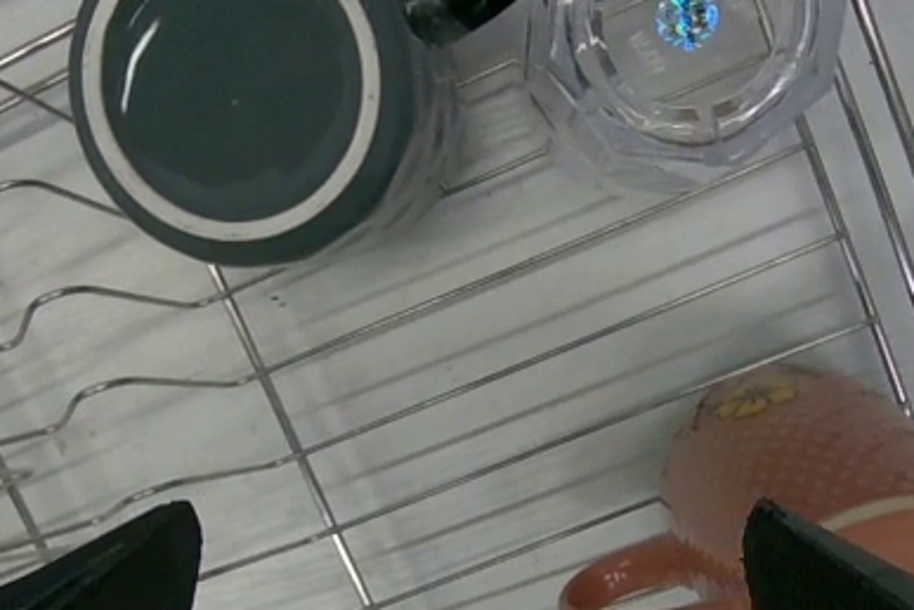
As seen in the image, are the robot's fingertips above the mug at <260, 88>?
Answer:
No.
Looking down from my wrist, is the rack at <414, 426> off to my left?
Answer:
yes
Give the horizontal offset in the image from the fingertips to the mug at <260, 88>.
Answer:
Estimate: 4.7 centimetres left.
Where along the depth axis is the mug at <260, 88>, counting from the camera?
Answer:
Depth: 21.0 centimetres.
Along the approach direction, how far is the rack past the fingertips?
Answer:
12.6 centimetres forward.
